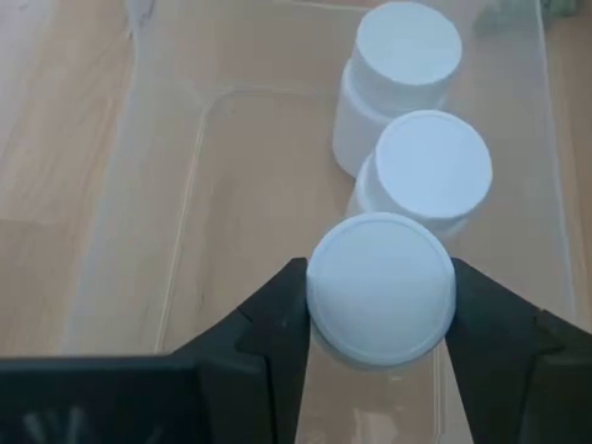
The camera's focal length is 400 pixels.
Point (186, 153) lies at roughly 19.4 cm from the camera.
Point (160, 221) lies at roughly 18.4 cm from the camera.
Point (579, 216) lies at roughly 18.0 cm from the camera.
